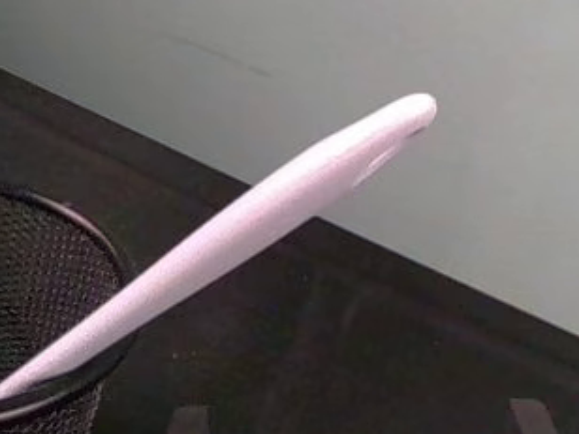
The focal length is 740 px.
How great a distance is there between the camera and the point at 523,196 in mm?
713

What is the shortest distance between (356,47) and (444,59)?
0.280 ft

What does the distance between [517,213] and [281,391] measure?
46.3 cm

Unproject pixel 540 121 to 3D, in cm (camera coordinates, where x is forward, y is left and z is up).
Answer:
(67.6, -23.3, 8.9)

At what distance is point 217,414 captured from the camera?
0.31 m

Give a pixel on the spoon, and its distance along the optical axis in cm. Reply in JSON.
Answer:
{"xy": [241, 235], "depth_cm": 12.6}

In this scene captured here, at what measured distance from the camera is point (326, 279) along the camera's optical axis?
39.6 centimetres

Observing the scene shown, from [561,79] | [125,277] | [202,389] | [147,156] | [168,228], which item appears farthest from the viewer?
[561,79]

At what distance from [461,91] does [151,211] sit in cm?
39.1

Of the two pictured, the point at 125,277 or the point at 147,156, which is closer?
the point at 125,277

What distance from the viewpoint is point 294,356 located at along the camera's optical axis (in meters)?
0.35

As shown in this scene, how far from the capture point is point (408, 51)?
68.8 centimetres

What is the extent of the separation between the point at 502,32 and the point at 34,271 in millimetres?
542

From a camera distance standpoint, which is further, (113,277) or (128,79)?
(128,79)

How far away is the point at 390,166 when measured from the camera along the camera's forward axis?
2.446ft

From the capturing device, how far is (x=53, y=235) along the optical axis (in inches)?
8.29

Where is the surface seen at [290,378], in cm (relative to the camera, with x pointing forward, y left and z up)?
(33.5, -0.1, -7.1)

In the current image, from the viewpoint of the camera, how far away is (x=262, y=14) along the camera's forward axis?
719 mm
